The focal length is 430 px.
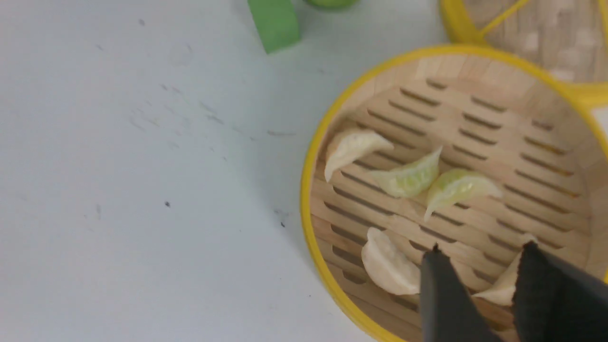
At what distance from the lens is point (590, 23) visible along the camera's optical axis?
1.173 feet

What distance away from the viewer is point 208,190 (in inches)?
15.12

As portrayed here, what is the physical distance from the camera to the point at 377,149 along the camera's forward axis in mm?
343

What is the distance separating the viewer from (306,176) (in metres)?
0.315

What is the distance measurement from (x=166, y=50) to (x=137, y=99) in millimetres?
56

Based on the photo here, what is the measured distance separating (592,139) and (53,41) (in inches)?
19.21

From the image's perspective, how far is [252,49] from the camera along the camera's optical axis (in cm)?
41.3

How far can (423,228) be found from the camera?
33.1 cm

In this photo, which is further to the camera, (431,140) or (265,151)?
(265,151)

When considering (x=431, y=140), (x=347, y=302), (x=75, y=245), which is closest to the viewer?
(x=347, y=302)

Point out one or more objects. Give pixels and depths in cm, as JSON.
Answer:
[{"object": "white dumpling", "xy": [387, 265], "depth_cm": 31.3}, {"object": "steamer", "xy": [311, 190], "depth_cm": 33.6}]

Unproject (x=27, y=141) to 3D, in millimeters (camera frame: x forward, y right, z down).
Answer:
(409, -270, -36)

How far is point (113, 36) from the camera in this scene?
0.429 metres

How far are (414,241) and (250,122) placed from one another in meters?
0.181

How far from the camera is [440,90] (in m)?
0.349

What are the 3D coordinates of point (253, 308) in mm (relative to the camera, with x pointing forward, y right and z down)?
(356, -49, 107)

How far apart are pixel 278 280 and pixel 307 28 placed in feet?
0.777

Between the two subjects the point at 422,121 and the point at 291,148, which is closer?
the point at 422,121
